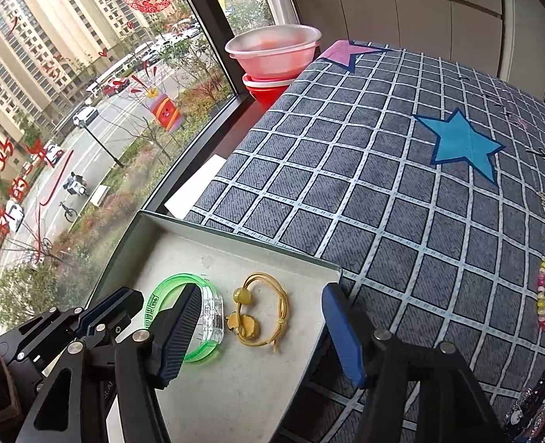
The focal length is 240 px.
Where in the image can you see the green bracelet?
[205, 353]

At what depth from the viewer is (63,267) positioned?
58.6cm

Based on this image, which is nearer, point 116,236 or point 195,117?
point 116,236

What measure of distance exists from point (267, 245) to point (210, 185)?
0.414 feet

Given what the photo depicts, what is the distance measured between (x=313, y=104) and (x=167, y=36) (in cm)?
82.3

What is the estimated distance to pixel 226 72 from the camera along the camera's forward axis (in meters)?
0.99

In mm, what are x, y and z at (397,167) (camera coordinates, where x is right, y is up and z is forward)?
(122, 52, 207)

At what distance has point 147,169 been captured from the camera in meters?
0.82

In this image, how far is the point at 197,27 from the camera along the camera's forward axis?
0.75 meters

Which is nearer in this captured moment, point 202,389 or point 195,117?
point 202,389

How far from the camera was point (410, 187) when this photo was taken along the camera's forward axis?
0.19 meters

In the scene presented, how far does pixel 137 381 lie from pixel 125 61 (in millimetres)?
930

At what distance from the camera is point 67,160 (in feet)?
1.74

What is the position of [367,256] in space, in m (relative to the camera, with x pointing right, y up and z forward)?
(0.074, -0.026, 0.174)

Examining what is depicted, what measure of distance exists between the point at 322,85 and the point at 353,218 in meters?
0.23

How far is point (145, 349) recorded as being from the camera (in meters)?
0.07

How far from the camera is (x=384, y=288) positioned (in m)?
0.16

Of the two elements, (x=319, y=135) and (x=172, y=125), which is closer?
(x=319, y=135)
